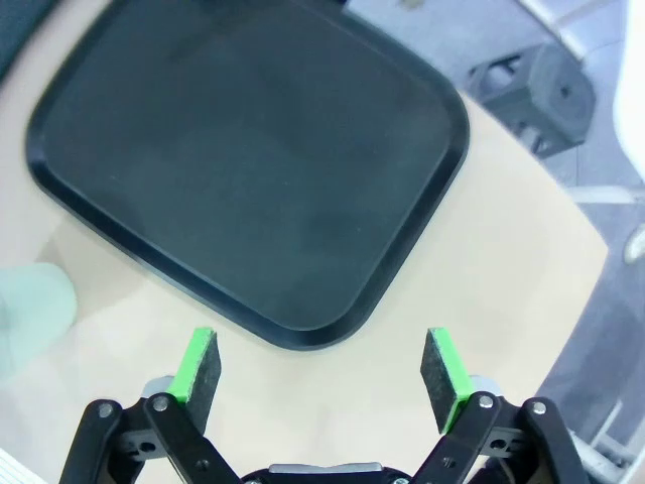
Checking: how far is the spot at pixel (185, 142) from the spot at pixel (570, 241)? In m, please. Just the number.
0.389

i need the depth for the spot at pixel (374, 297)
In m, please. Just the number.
0.287

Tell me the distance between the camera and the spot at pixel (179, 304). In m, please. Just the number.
0.281

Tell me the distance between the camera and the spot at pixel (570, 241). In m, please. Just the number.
0.331

